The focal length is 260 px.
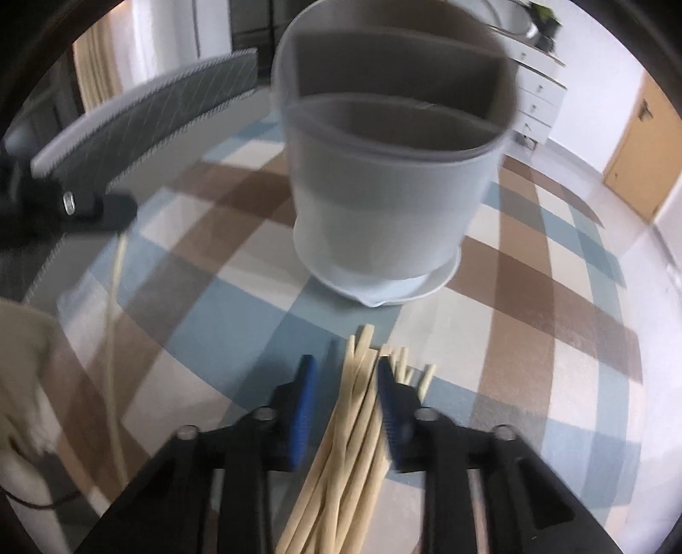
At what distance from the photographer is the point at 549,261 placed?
19.4cm

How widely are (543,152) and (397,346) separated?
212.1cm

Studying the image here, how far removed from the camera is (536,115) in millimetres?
1015

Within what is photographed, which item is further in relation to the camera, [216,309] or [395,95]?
[216,309]

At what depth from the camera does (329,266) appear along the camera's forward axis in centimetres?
14.2

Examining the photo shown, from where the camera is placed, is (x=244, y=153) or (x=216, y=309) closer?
(x=216, y=309)

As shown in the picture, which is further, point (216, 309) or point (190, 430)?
point (216, 309)

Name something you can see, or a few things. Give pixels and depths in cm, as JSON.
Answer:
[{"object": "holder", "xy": [383, 191], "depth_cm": 8.7}]

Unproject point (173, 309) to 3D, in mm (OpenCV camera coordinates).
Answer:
(-118, 9, 150)

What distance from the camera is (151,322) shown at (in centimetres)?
14.4

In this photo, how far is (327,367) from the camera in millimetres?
138

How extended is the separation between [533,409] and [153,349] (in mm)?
247

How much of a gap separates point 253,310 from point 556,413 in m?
0.212

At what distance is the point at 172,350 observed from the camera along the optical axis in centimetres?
13.5

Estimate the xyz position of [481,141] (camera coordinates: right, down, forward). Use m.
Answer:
(0.049, -0.057, 0.075)

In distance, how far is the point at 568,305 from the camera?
0.551 ft

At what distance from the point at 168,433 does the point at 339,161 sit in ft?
0.529

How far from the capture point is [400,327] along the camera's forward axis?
15.3 cm
